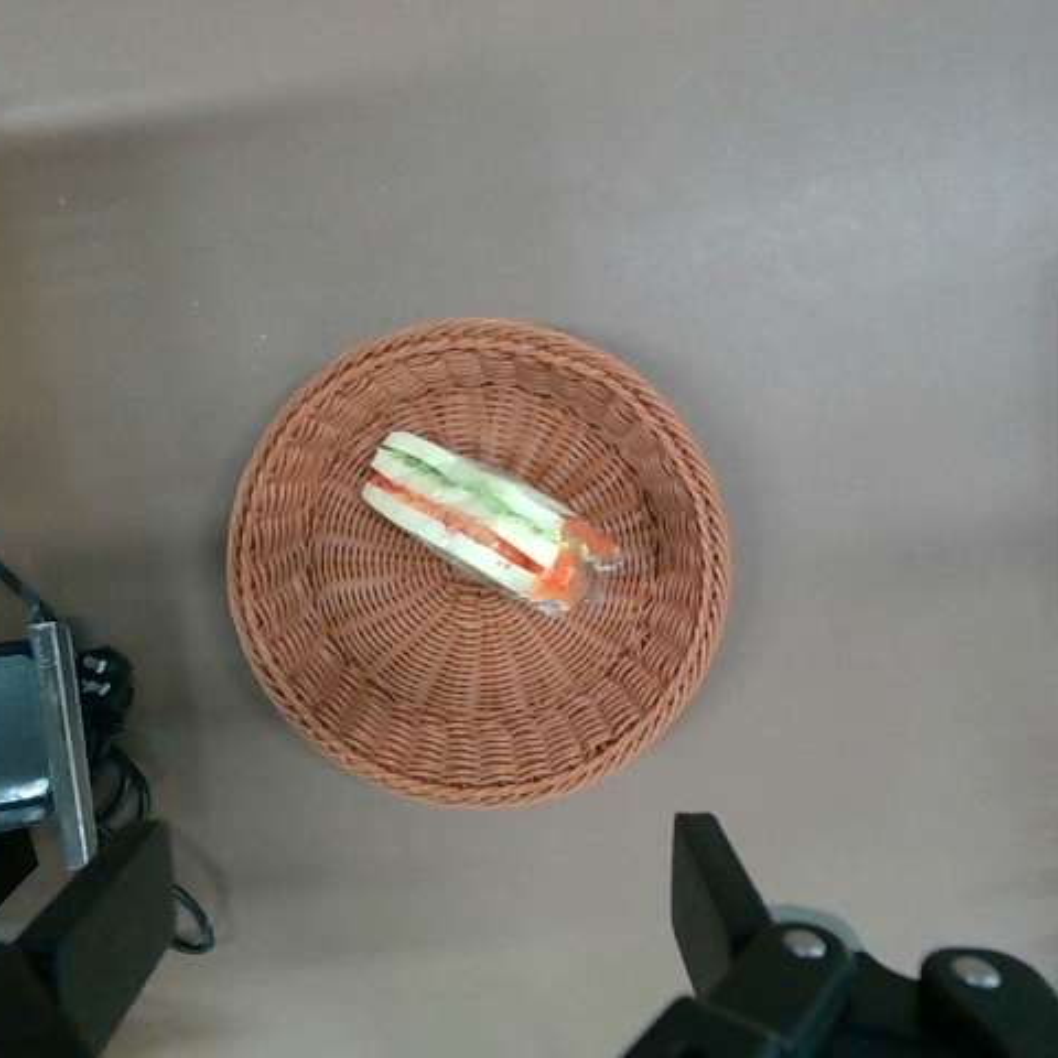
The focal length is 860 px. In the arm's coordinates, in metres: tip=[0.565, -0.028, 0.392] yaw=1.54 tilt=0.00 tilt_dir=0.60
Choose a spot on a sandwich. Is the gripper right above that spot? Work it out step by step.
Sandwich: pixel (486, 516)
Where the gripper would land: (511, 556)
Error right in the image ~ -0.014 m
Error up in the image ~ 0.018 m
Image right, in the arm's axes = (cos(yaw), sin(yaw)) = (cos(1.54), sin(1.54)) = (0.031, 1.000)
Image up, in the arm's axes = (-sin(yaw), cos(yaw)) = (-1.000, 0.031)
Move = error right * image right + error up * image up = -0.014 * (0.031, 1.000) + 0.018 * (-1.000, 0.031) = (-0.018, -0.013) m
Goal = tip + move = (0.565, -0.028) + (-0.018, -0.013) = (0.547, -0.041) m
Distance to move = sqrt((-0.018)**2 + (-0.013)**2) = 0.022 m
Lined up (within 0.02 m)? 0.022 >= 0.02, so no
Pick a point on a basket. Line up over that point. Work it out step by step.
Basket: pixel (333, 660)
Where the gripper would land: (511, 556)
Error right in the image ~ -0.117 m
Error up in the image ~ -0.087 m
Image right, in the arm's axes = (cos(yaw), sin(yaw)) = (cos(1.54), sin(1.54)) = (0.031, 1.000)
Image up, in the arm's axes = (-sin(yaw), cos(yaw)) = (-1.000, 0.031)
Move = error right * image right + error up * image up = -0.117 * (0.031, 1.000) + (-0.087) * (-1.000, 0.031) = (0.083, -0.120) m
Goal = tip + move = (0.565, -0.028) + (0.083, -0.120) = (0.648, -0.148) m
Distance to move = sqrt(0.083**2 + (-0.120)**2) = 0.146 m
Lined up before the move (within 0.02 m)? 0.146 >= 0.02, so no
